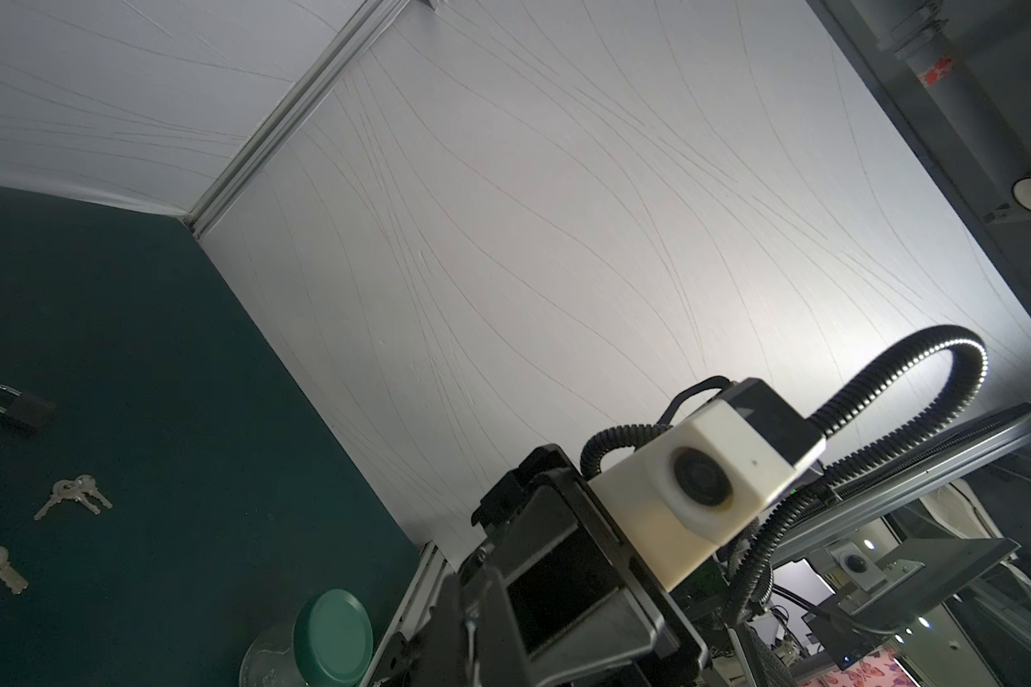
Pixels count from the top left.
Q: In a Cartesian frame with y pointing up over the image, would subtracting the y of the round green lid @ (331, 635) from the y of the padlock @ (31, 411) give a positive or negative number?
A: positive
Q: Which edge of the photo, right or left, is the padlock @ (31, 411) nearer to?
A: left
Q: To approach the padlock @ (31, 411), should a gripper at the image's centre head right or left in the picture?
A: left
Q: Rejecting the object shown lower in the frame, which of the padlock @ (31, 411) or the round green lid @ (331, 635) would be chosen?
A: the padlock
Q: Suppose another picture is butted against this photo's right edge. Is the round green lid @ (331, 635) nearer that shared border than the opposite edge?
A: no
